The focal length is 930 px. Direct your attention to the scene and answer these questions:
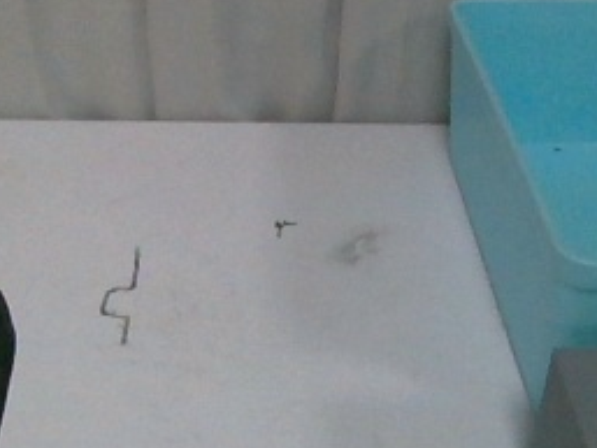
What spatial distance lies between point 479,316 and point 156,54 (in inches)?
9.89

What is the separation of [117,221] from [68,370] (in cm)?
11.1

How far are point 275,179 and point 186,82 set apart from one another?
3.48 inches

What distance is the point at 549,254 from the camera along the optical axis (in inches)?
14.40

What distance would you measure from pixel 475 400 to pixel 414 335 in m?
0.05

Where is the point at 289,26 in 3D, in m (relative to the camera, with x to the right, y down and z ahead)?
(-0.006, -0.121, 0.559)

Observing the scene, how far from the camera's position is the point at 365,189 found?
553mm

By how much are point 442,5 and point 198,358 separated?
253mm

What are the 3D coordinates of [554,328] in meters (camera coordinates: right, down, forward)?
(0.102, 0.041, 0.379)

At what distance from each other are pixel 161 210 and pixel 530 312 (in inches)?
8.80

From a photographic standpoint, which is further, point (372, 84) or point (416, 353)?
point (372, 84)

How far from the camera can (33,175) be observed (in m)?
0.56

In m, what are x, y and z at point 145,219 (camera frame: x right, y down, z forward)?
(-0.087, -0.003, 0.529)

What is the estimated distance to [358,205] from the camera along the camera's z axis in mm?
541

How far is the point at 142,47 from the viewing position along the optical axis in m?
0.57

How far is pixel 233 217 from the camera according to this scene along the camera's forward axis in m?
0.53

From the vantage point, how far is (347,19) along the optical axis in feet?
1.80

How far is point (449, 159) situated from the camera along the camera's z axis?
57.8 centimetres

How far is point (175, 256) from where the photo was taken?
50.4 centimetres
